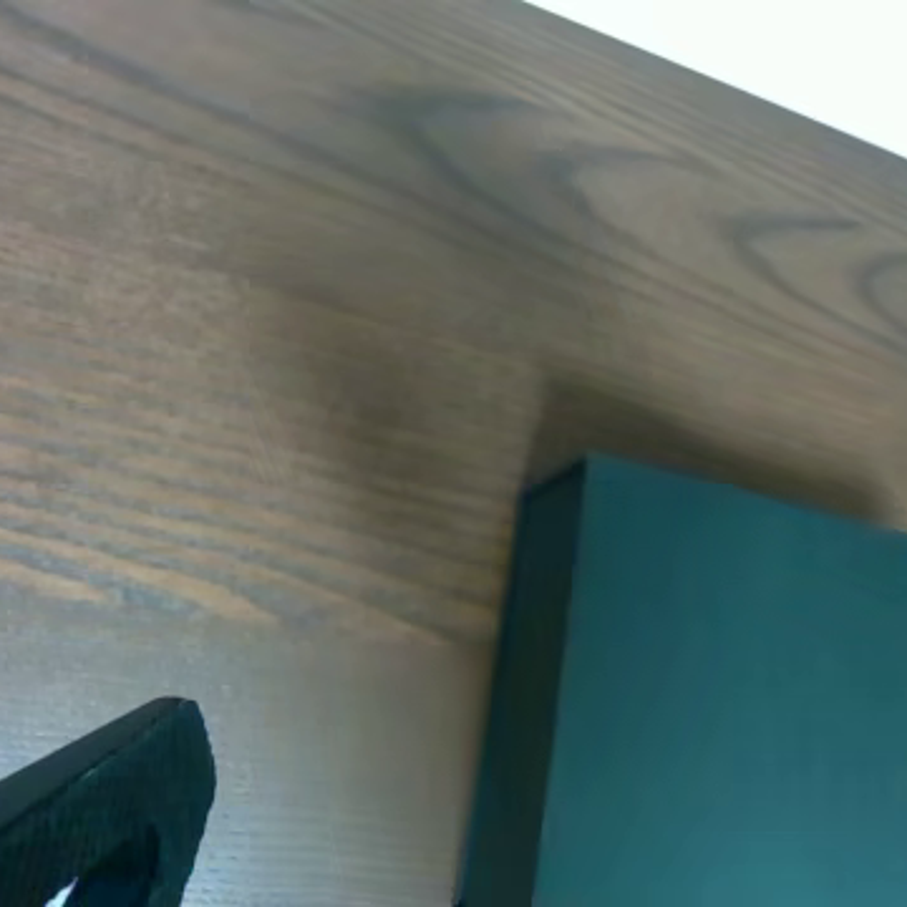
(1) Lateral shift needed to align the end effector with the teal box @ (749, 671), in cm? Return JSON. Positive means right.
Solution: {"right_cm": 6.5}
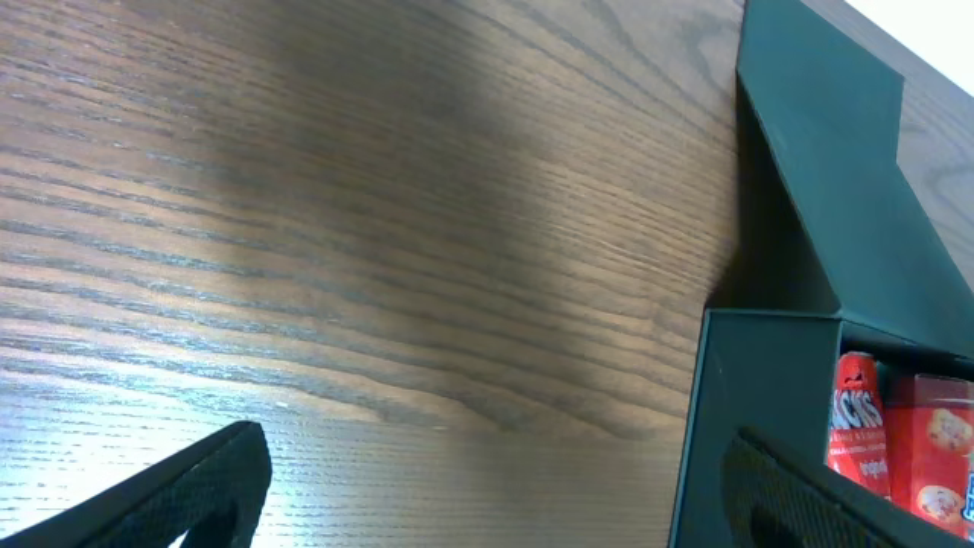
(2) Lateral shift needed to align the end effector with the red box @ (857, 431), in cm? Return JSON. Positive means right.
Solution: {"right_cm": 22.0}
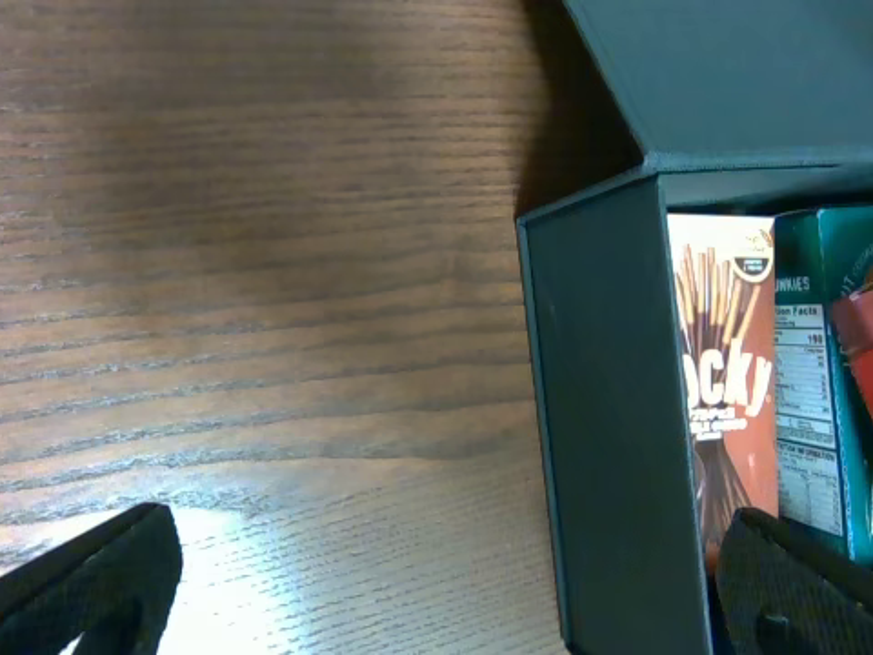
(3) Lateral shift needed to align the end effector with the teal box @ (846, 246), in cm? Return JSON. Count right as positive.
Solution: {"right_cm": 16.4}
